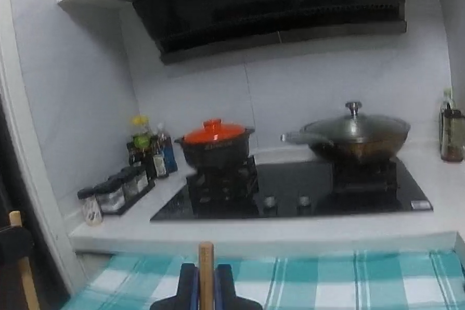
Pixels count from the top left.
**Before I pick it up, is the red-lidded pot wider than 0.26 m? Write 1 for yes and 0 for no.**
0

